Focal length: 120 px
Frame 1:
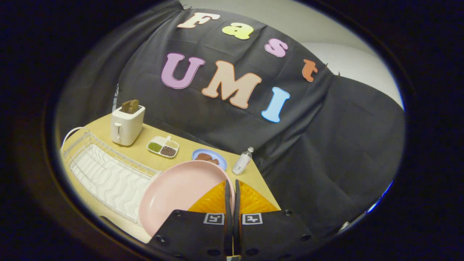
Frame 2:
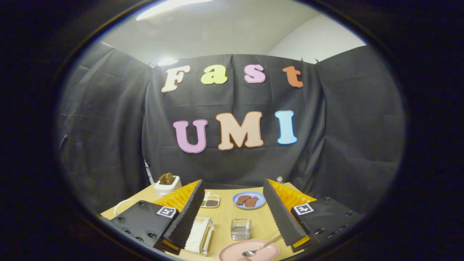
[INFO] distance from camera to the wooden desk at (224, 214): 19.7 inches.
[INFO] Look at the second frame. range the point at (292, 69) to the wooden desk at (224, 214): 59.7 inches.
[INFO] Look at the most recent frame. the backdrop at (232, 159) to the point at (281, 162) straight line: 15.9 inches.
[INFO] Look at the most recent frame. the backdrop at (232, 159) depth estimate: 36.3 inches.
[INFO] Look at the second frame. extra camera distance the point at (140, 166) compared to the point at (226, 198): 8.4 inches.
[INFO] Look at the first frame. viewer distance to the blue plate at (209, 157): 26.5 inches.
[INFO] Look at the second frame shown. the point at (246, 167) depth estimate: 36.2 inches.
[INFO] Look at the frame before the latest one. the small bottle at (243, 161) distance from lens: 24.6 inches.
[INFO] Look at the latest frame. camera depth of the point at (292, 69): 37.6 inches.
